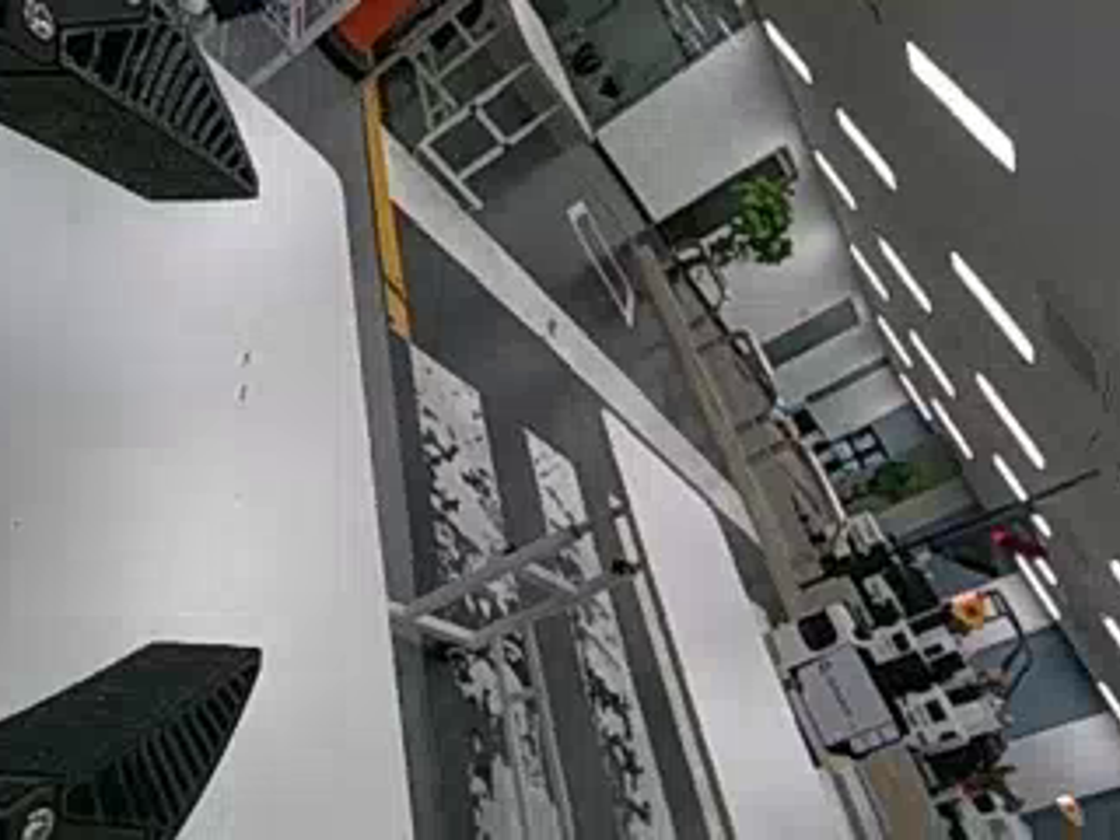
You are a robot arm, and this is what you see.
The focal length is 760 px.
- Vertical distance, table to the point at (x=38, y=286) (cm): 0.0
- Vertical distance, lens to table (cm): 36.6
